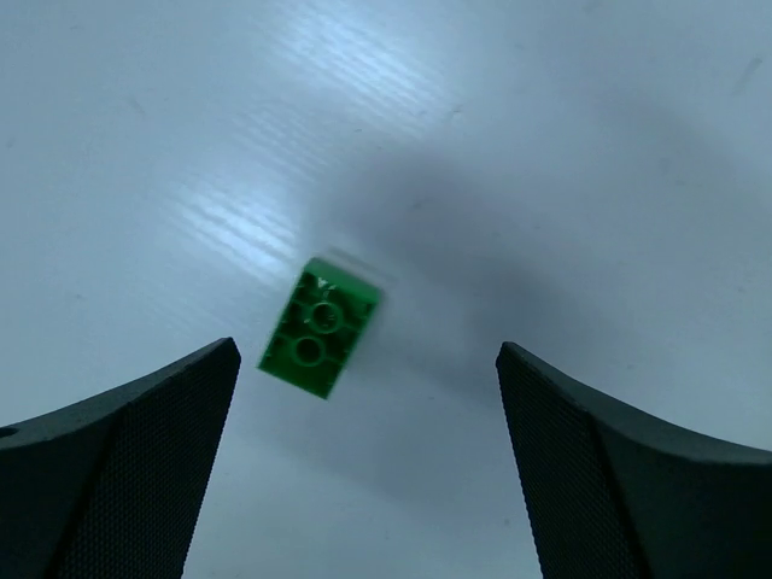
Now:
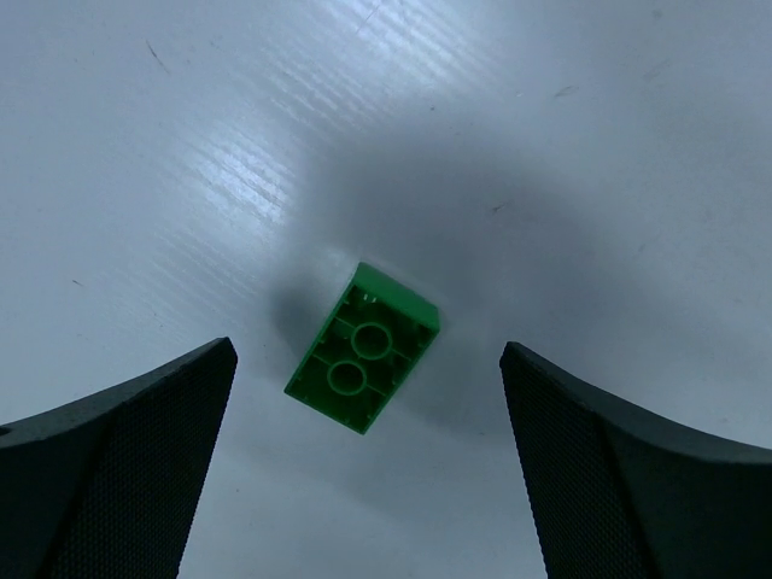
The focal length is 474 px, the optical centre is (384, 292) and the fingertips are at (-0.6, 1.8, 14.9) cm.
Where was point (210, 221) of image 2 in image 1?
[187, 233]
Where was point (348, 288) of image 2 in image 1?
[303, 275]
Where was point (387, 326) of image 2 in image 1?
[337, 304]
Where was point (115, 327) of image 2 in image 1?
[112, 333]
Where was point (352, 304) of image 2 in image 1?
[307, 288]
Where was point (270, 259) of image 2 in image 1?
[239, 262]
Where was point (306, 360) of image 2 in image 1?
[274, 339]
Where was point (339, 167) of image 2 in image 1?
[288, 180]
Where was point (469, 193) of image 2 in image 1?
[394, 193]
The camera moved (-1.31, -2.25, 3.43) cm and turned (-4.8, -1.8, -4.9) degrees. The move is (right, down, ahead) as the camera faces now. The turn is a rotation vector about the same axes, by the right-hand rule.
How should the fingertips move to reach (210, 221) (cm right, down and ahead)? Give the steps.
Match in image 1: (187, 233)
Lens distortion: small
Corrected for the turn = (187, 233) rotated by (4.8, 1.8, 4.9) degrees = (209, 177)
Shift in y = 177 − 221 = -44 px
Pixels from centre = 177 − 292 = -115 px
Depth = (focal length × move down − pixels from centre × move ahead) / shift = (474 × (-2.25) − (-115) × 3.43) / (-44) = (-1066.5 − (-394.45)) / (-44) = -672.05 / (-44) = 15.3 cm
Right of the camera = (x − centre x) × depth / focal length = (210 − 384) × 15.3 / 474 = -5.6 cm
Down from the camera = (y − centre y) × depth / focal length = (221 − 292) × 15.3 / 474 = -2.3 cm
From the fingertips = (right, down, depth) − fingertips = (-5.6, -2.3, 15.3) − (-0.6, 1.8, 14.9) = (-5.0, -4.1, 0.4) cm
Between the fingers? no
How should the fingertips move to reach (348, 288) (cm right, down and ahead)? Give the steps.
Match in image 1: (303, 275)
Lens distortion: small
Corrected for the turn = (303, 275) rotated by (4.8, 1.8, 4.9) degrees = (321, 229)
Shift in y = 229 − 288 = -59 px
Pixels from centre = 229 − 292 = -63 px
Depth = (focal length × move down − pixels from centre × move ahead) / shift = (474 × (-2.25) − (-63) × 3.43) / (-59) = (-1066.5 − (-216.09)) / (-59) = -850.41 / (-59) = 14.4 cm
Right of the camera = (x − centre x) × depth / focal length = (348 − 384) × 14.4 / 474 = -1.1 cm
Down from the camera = (y − centre y) × depth / focal length = (288 − 292) × 14.4 / 474 = -0.1 cm
From the fingertips = (right, down, depth) − fingertips = (-1.1, -0.1, 14.4) − (-0.6, 1.8, 14.9) = (-0.5, -1.9, -0.5) cm
Between the fingers? maybe
